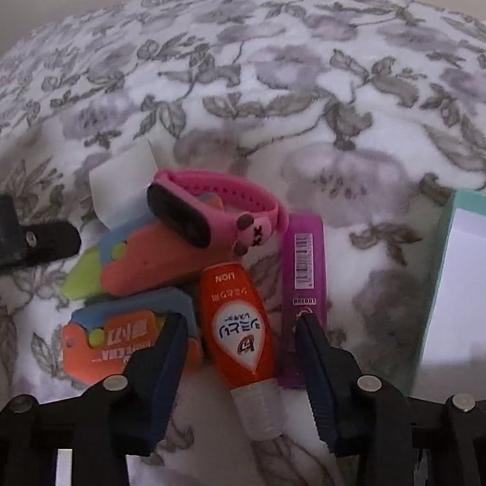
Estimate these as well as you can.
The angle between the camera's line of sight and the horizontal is 61 deg.
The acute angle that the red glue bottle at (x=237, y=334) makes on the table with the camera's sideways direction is 76 deg.
